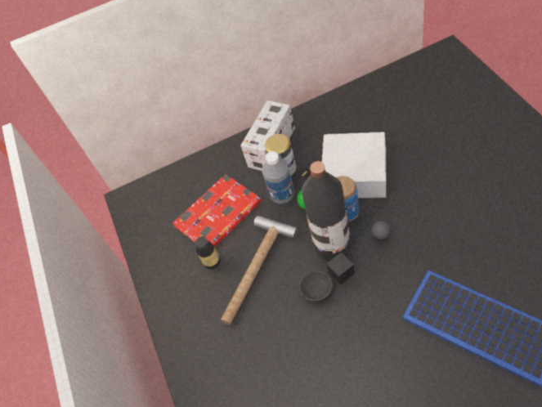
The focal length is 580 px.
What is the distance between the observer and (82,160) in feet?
8.958

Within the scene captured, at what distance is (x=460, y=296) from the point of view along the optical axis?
4.133 feet

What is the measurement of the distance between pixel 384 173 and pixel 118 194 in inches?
29.02

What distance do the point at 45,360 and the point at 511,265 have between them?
1.685 m

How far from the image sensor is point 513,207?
1377 millimetres

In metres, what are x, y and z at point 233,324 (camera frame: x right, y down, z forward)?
(-0.086, 0.276, 1.343)

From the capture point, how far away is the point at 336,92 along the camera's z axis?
5.585 ft

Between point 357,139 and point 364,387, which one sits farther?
point 357,139

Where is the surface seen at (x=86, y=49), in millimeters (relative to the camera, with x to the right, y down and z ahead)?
(-474, -395, 1498)

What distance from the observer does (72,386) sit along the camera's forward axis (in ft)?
3.214

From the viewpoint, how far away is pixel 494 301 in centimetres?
124.2

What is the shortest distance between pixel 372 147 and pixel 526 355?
602mm

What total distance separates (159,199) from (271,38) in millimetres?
580

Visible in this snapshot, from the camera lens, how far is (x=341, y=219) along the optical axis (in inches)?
49.67

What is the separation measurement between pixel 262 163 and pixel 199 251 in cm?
31.6

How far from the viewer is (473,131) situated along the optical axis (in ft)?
5.013

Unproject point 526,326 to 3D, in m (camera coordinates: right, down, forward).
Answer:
(0.533, 0.256, 1.196)

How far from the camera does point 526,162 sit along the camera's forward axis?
4.737ft

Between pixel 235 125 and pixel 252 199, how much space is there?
1.534 ft
